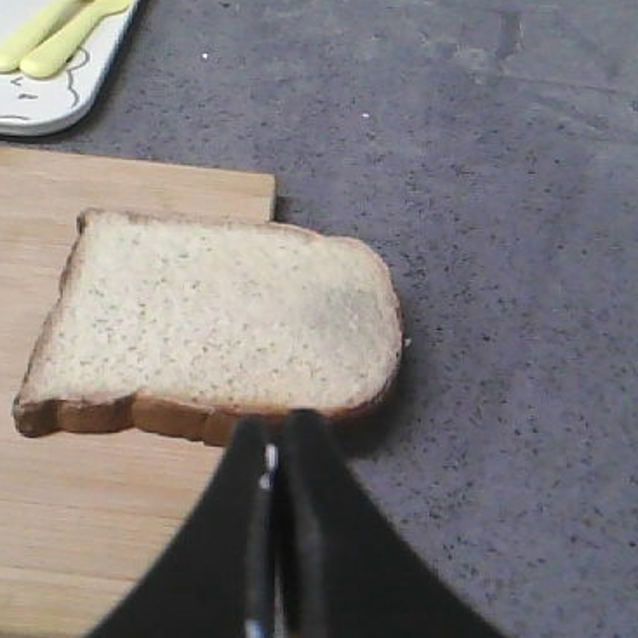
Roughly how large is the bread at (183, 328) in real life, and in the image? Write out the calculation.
True size ≈ 13.6 cm
Edge pixels: (46, 322), (400, 339)
Size in pixels = sqrt((400 - 46)^2 + (339 - 322)^2) = 354 px
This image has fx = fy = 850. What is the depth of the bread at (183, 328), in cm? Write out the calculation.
Depth = focal length * true size / size in pixels = 850 * 13.6 / 354 = 32.7 cm
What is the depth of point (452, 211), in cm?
44.5
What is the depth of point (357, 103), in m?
0.525
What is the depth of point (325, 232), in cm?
42.8
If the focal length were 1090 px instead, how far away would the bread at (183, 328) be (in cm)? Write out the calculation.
Depth = focal length * true size / size in pixels = 1090 * 13.6 / 354 = 41.9 cm
